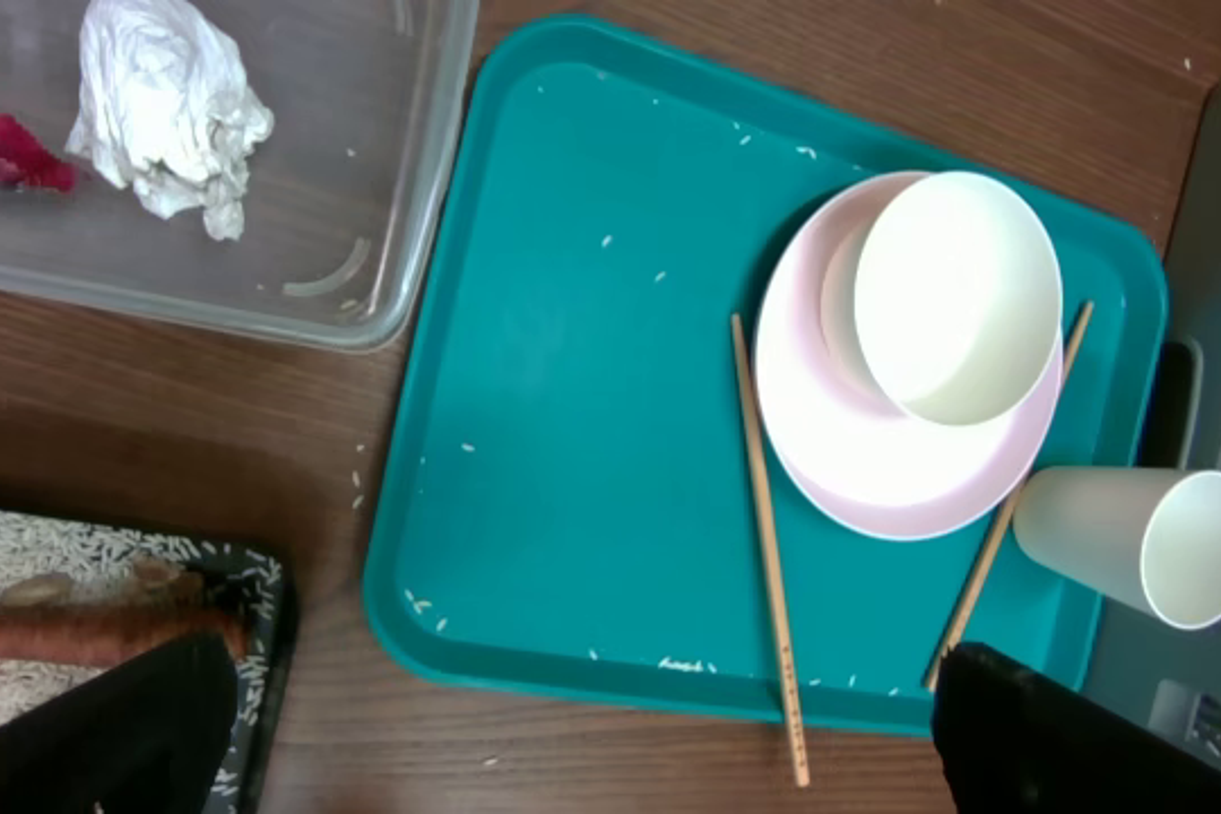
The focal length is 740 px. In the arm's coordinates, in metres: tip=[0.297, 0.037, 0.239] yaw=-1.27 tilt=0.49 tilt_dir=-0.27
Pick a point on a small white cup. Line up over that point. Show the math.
Small white cup: at (1145, 532)
Going straight down, the gripper lands at: (435, 457)
Error right in the image ≈ 0.316 m
Error up in the image ≈ -0.034 m
Image right, in the arm's axes = (cos(yaw), sin(yaw)) = (cos(-1.27), sin(-1.27)) = (0.296, -0.955)
Image up, in the arm's axes = (-sin(yaw), cos(yaw)) = (0.955, 0.296)
Move = error right × image right + error up × image up = 0.316 × (0.296, -0.955) + (-0.034) × (0.955, 0.296) = (0.061, -0.312) m
New position = tip + move = (0.297, 0.037) + (0.061, -0.312) = (0.358, -0.275) m
Distance to move = √(0.061² + (-0.312)²) = 0.318 m
Lined up already (within 0.02 m)? 0.318 ≥ 0.02, so no
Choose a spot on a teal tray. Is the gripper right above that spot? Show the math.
Teal tray: at (564, 568)
Going straight down, the gripper lands at: (435, 457)
Error right in the image ≈ 0.060 m
Error up in the image ≈ -0.055 m
Image right, in the arm's axes = (cos(yaw), sin(yaw)) = (cos(-1.27), sin(-1.27)) = (0.296, -0.955)
Image up, in the arm's axes = (-sin(yaw), cos(yaw)) = (0.955, 0.296)
Move = error right × image right + error up × image up = 0.060 × (0.296, -0.955) + (-0.055) × (0.955, 0.296) = (-0.035, -0.074) m
New position = tip + move = (0.297, 0.037) + (-0.035, -0.074) = (0.262, -0.037) m
Distance to move = √((-0.035)² + (-0.074)²) = 0.082 m
Lined up (within 0.02 m)? 0.082 ≥ 0.02, so no
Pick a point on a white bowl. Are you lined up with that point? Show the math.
White bowl: at (944, 342)
Going straight down, the gripper lands at: (435, 457)
Error right in the image ≈ 0.264 m
Error up in the image ≈ 0.055 m
Image right, in the arm's axes = (cos(yaw), sin(yaw)) = (cos(-1.27), sin(-1.27)) = (0.296, -0.955)
Image up, in the arm's axes = (-sin(yaw), cos(yaw)) = (0.955, 0.296)
Move = error right × image right + error up × image up = 0.264 × (0.296, -0.955) + 0.055 × (0.955, 0.296) = (0.131, -0.236) m
New position = tip + move = (0.297, 0.037) + (0.131, -0.236) = (0.428, -0.199) m
Distance to move = √(0.131² + (-0.236)²) = 0.270 m
Lined up (within 0.02 m)? 0.270 ≥ 0.02, so no
